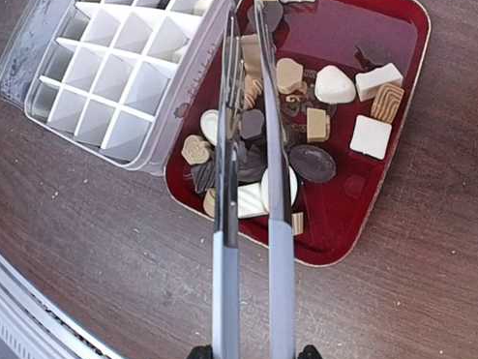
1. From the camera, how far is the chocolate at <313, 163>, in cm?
About 24.0 cm
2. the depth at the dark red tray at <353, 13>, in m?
About 0.258 m
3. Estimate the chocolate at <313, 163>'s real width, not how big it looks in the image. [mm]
About 34 mm
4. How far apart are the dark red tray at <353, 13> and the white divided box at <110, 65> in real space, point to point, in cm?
About 22.6 cm
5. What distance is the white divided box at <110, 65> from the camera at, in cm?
About 27.0 cm
